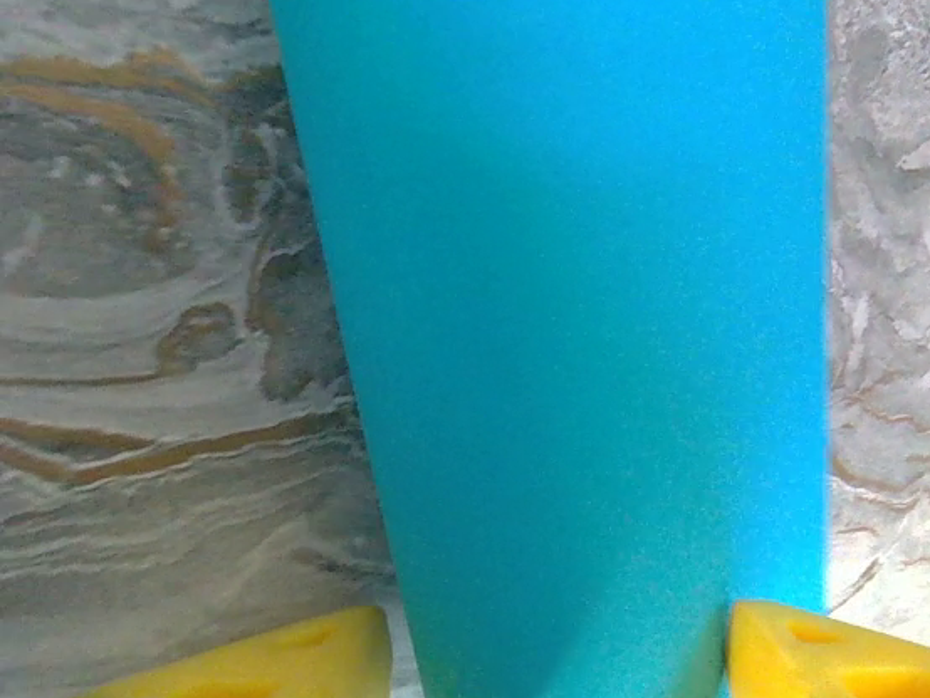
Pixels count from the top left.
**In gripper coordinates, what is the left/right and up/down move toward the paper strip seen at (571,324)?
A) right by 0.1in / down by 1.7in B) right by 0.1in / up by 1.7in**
B

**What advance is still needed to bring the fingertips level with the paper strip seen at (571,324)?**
0.4in

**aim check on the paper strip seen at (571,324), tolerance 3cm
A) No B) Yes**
A

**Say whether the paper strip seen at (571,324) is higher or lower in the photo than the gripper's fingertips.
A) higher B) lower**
A

